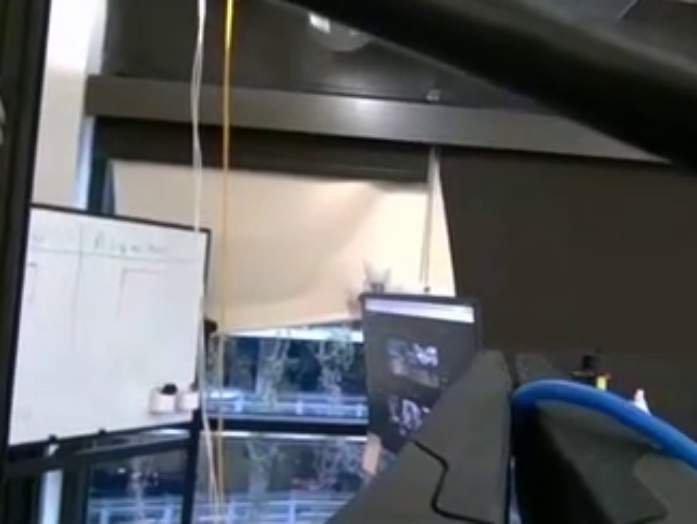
Q1. Checking: how far is the spot at pixel column 234, row 518 from my camera right now? (Unit: metres) Digits only.
A1. 3.44

Q2. Checking: how far is the spot at pixel column 588, row 516 from my camera right now? (Unit: metres) Digits only.
A2. 0.06

Q3. Checking: how far is the spot at pixel column 119, row 20 from my camera right now? (Unit: metres) Digits only.
A3. 3.63

